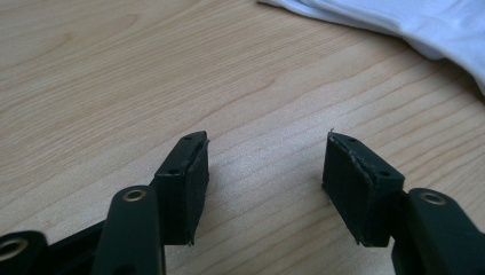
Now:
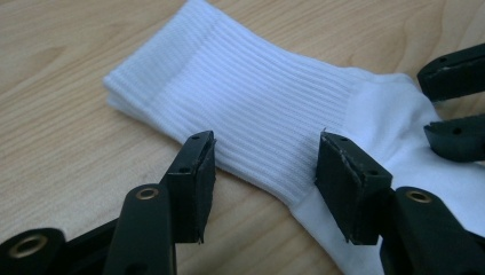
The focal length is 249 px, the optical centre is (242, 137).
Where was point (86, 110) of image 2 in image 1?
[227, 31]
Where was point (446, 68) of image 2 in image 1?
moved
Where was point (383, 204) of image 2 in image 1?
on the gripper
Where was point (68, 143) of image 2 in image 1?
[217, 50]
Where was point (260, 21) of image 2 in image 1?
out of view
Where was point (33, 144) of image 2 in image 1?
[193, 49]
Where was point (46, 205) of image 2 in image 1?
[207, 84]
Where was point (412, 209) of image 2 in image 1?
on the gripper
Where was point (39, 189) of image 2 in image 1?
[201, 75]
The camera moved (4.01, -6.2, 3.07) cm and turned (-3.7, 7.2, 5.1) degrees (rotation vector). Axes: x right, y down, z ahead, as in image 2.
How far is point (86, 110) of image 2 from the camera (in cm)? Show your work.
Same point in image 1: (227, 31)
Lens distortion: small
With the camera's turn undone = (227, 31) rotated by (3.7, -7.2, -5.1) degrees = (184, 13)
Disparity in x = 184 - 86 = 98 px
Pixels from centre = 184 - 242 = -58 px
Depth = (focal length · move right - pixels from centre · move ahead) / disparity = (249 · 4.01 - (-58) · 3.07) / 98 = (998.49 - (-178.06)) / 98 = 1176.55 / 98 = 12.0 cm
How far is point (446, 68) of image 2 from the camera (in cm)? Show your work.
Same point in image 1: it moved, so can't triangulate
Depth ≈ 11.8 cm
